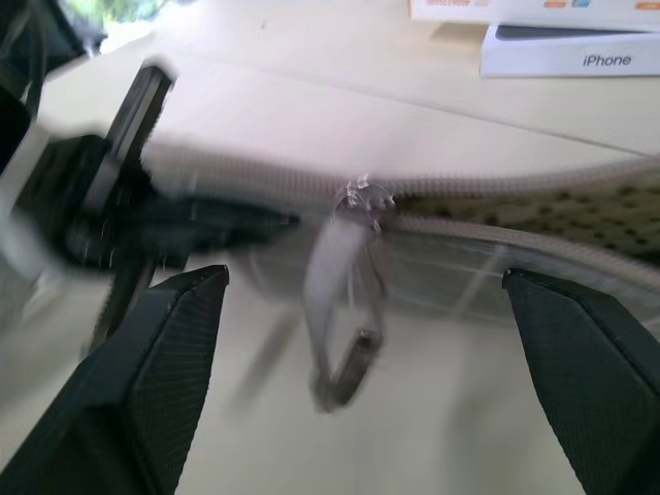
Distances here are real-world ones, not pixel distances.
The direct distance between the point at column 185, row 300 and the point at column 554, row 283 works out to three inches.
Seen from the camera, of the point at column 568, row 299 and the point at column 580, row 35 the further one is the point at column 580, row 35.
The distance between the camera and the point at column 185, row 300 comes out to three inches.
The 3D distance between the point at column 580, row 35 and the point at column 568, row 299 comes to twelve inches.
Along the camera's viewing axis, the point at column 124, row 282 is five inches out.
